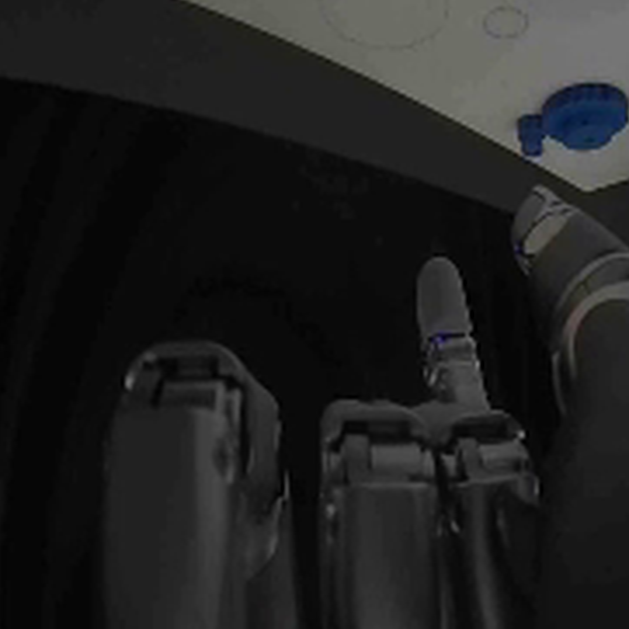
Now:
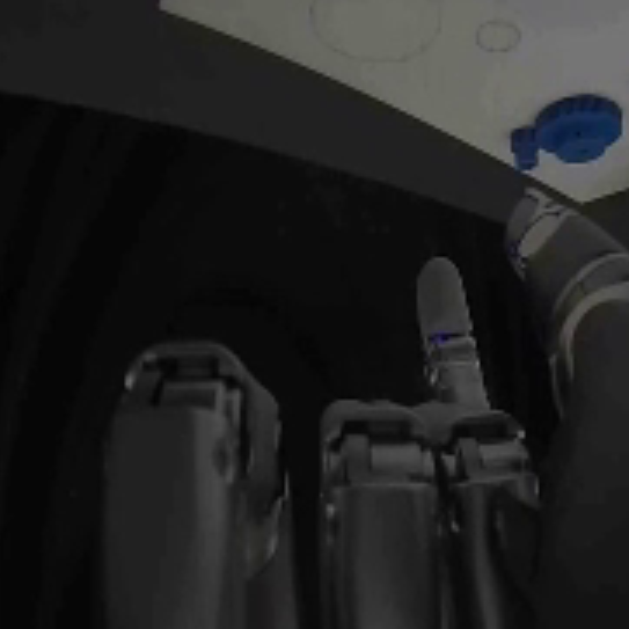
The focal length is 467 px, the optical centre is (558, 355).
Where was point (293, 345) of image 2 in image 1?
[297, 333]
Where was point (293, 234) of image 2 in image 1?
[297, 222]
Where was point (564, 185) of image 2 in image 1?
[571, 174]
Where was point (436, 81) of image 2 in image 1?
[443, 68]
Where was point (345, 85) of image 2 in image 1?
[352, 71]
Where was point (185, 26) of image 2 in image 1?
[193, 11]
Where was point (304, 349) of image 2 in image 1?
[308, 337]
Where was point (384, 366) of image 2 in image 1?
[392, 354]
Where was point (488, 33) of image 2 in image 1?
[496, 19]
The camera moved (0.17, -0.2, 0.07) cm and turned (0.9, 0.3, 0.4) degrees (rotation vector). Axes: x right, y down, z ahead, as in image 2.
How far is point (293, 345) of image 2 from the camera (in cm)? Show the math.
Same point in image 1: (297, 333)
Lens distortion: too large to triangulate
Estimated depth ≈ 69.5 cm
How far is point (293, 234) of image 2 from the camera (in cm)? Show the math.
Same point in image 1: (297, 222)
Lens distortion: too large to triangulate
Estimated depth ≈ 72.6 cm
